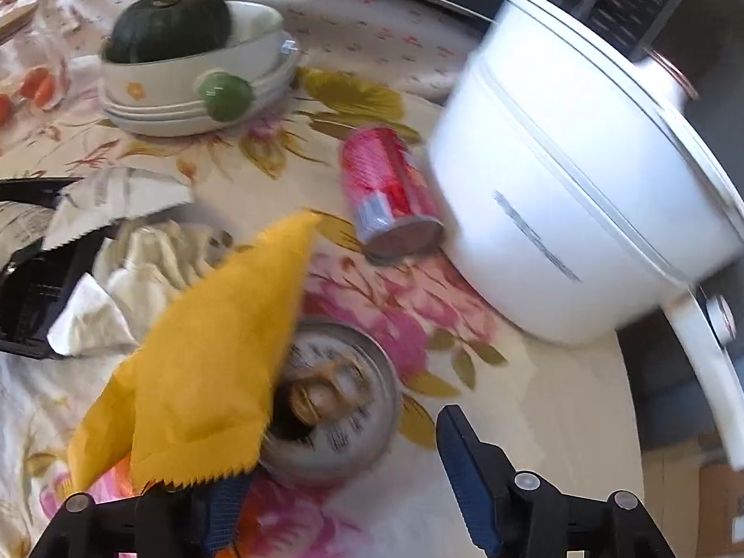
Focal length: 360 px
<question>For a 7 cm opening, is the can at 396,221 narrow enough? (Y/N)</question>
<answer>Y</answer>
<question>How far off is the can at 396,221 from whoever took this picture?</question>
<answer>18.2 cm</answer>
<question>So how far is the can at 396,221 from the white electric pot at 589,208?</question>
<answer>10.0 cm</answer>
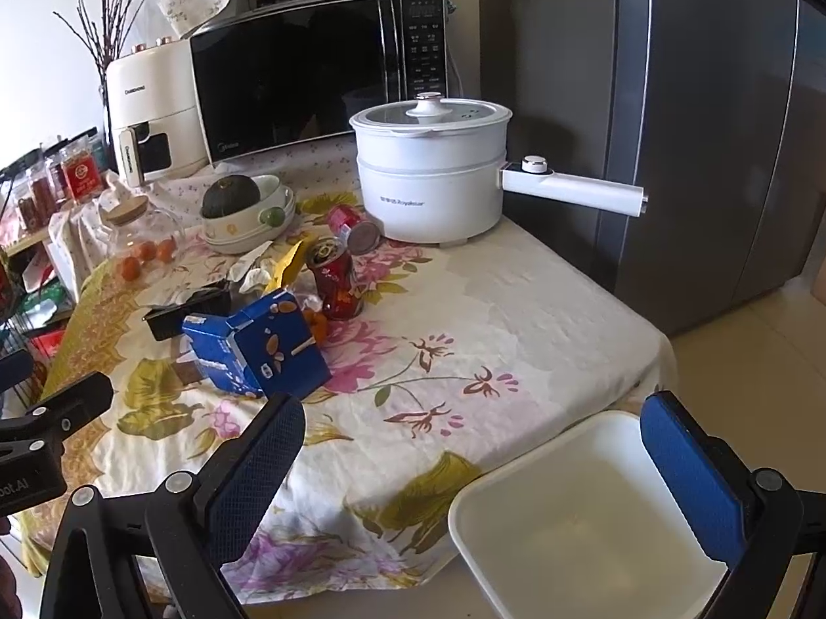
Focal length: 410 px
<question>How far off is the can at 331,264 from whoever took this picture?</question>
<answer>39.5 cm</answer>
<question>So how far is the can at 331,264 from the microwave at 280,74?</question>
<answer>39.4 cm</answer>
